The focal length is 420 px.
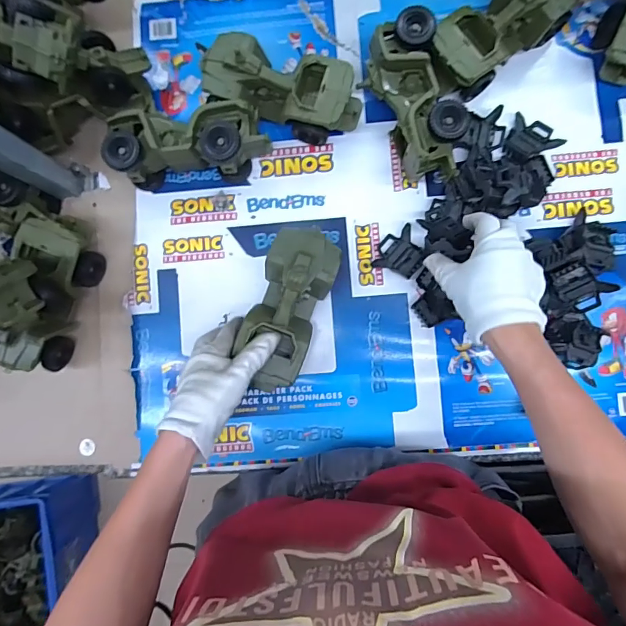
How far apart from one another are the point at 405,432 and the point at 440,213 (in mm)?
272

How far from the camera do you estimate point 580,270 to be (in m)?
0.487

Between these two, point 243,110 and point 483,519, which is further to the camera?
point 243,110

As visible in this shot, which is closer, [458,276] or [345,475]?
[345,475]

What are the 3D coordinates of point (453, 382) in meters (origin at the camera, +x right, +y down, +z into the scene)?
(0.173, 0.085, 0.519)

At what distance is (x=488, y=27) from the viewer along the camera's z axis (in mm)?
468

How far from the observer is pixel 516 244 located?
424mm

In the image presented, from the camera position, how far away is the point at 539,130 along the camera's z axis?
520 mm

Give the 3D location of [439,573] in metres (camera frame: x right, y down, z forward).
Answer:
(0.064, 0.132, 0.215)

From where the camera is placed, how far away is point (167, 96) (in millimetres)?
559

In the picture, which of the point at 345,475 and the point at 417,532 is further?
the point at 345,475

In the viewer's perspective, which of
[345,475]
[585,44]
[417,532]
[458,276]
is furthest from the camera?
[585,44]

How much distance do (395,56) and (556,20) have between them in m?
0.189

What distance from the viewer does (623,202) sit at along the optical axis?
20.50 inches

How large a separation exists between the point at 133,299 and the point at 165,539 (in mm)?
295

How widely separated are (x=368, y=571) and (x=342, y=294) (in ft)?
1.122

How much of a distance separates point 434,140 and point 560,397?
0.976ft

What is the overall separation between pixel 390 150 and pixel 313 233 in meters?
0.167

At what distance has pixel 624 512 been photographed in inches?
12.32

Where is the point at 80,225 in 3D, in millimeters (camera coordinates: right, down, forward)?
(-288, -108, 524)

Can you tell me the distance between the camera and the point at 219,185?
0.556 m

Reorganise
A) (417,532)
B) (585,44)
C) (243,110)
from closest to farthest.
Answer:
(417,532), (243,110), (585,44)

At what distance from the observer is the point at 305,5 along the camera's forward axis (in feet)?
1.812
